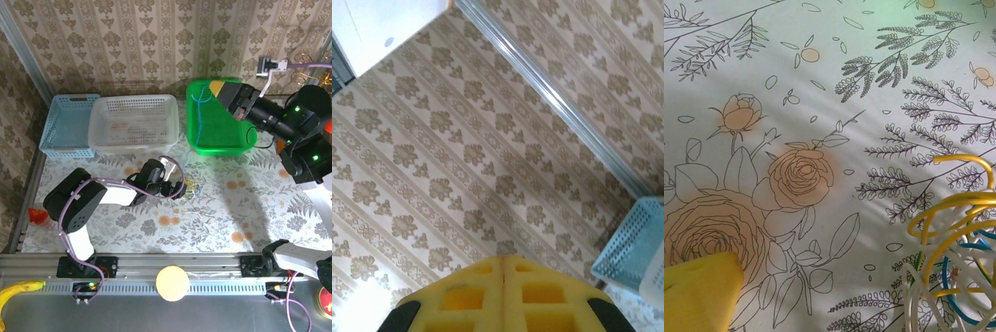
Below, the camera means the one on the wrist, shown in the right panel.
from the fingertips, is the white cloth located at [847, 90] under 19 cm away Yep.
